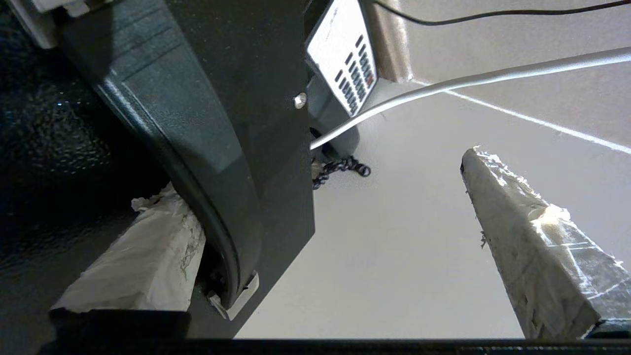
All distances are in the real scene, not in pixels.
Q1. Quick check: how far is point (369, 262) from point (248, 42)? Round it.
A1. About 14in

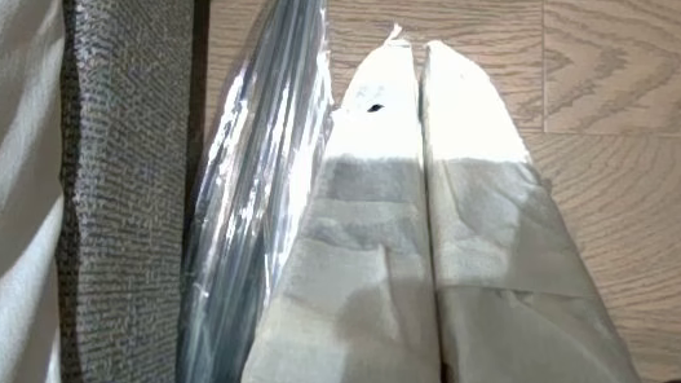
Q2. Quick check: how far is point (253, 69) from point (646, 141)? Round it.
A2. About 12in

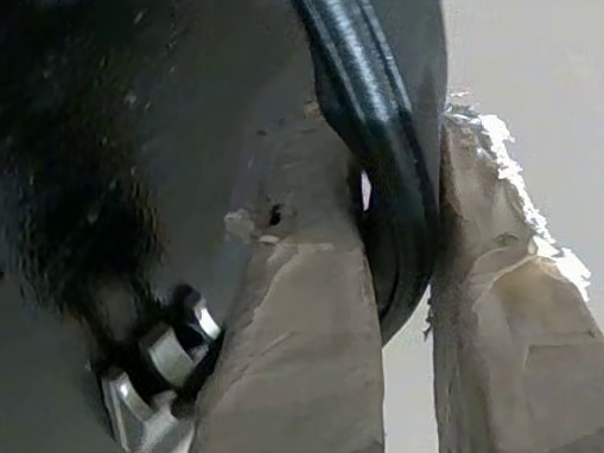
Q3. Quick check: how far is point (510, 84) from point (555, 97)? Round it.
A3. About 1in

